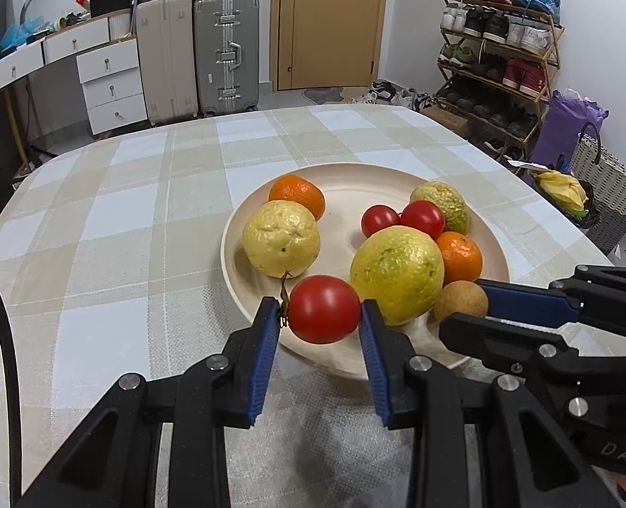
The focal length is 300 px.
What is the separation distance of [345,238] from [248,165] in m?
0.148

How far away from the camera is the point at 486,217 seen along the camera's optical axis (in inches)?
10.23

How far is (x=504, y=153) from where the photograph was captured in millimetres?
1256

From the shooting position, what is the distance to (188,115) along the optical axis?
4.619 ft

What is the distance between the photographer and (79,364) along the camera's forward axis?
132mm

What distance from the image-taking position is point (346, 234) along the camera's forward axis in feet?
0.732

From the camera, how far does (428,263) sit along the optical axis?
140mm

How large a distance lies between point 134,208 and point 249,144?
0.530 feet

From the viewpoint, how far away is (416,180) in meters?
0.248

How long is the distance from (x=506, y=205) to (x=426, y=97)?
1.788 meters

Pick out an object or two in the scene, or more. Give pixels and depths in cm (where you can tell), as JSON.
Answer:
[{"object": "checked tablecloth", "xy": [109, 236], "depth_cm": 21.2}, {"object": "red tomato", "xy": [324, 309], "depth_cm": 10.8}, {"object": "cream plate", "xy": [351, 173], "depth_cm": 25.9}, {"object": "basket", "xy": [612, 187]}, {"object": "shoe rack", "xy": [496, 57], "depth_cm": 106.8}, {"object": "brown round fruit", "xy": [461, 301], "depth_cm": 11.9}]

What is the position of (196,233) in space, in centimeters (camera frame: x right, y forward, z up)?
(-9.2, 22.3, 1.5)

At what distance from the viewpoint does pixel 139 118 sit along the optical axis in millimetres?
1286

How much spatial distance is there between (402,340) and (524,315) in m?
0.074

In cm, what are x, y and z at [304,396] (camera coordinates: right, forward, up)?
(-0.5, 14.1, -7.4)

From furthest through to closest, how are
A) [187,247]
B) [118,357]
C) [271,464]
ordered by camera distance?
[187,247] → [118,357] → [271,464]

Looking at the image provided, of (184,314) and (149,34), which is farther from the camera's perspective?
(149,34)

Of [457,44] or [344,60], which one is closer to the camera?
[457,44]
